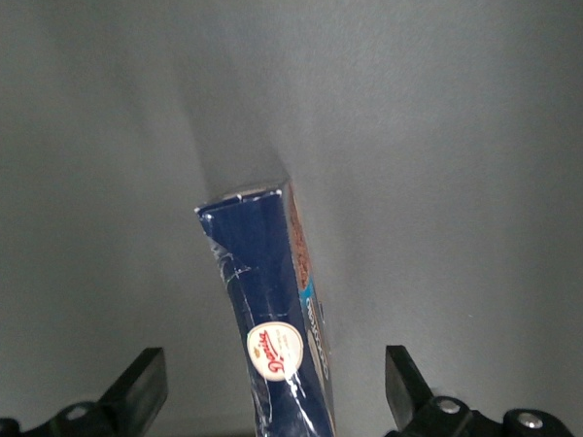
<question>I'd like to know how much farther the box near 267,310 is than the spot at pixel 106,418 from where the camera is. I need it in centimeters. Just the number.</question>
<answer>4.9</answer>
<question>I'd like to know how much farther the spot at pixel 166,352 is than the spot at pixel 226,266 from where the camera is. I need it in centimeters. Just the number.</question>
<answer>11.0</answer>
<question>i need the depth for the spot at pixel 291,262
I need it in centimeters. Just the number.</question>
<answer>15.7</answer>
<question>Estimate how far from the lens the spot at pixel 299,428 is. I need it in centimeters. Just the number.</question>
<answer>16.1</answer>
<question>What depth would a depth sensor at the camera report for the spot at pixel 277,322 (centimeters)? Just the number.</question>
<answer>15.4</answer>
